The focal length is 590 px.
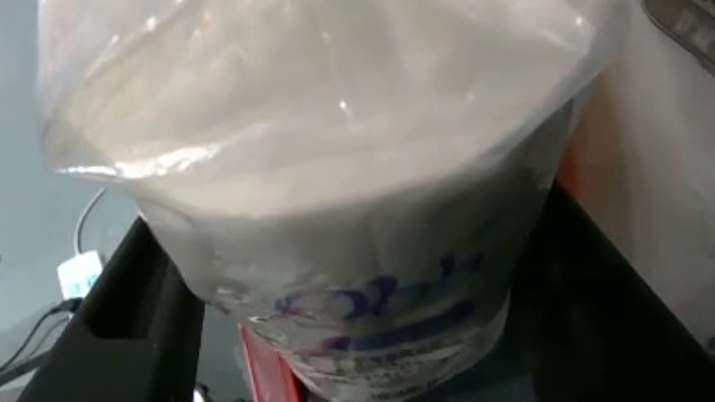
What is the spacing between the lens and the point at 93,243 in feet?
3.833

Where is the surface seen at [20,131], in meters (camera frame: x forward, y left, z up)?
(1.281, 0.771, 0.160)

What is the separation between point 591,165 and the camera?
0.146 meters

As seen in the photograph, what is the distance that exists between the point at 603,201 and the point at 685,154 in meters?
0.037

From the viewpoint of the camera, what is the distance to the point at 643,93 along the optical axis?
0.116m

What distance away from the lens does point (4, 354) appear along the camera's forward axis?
1108 mm

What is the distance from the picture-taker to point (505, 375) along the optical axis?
0.200 meters

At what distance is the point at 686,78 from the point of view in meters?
0.104

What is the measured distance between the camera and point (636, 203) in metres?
0.135

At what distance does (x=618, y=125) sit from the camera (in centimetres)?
12.7

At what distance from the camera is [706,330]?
0.163 meters

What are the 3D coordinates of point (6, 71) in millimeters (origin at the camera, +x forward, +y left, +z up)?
(1346, 850, 314)

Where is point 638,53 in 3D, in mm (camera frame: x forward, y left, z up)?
(114, -52, 28)

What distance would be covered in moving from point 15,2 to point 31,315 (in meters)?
0.831
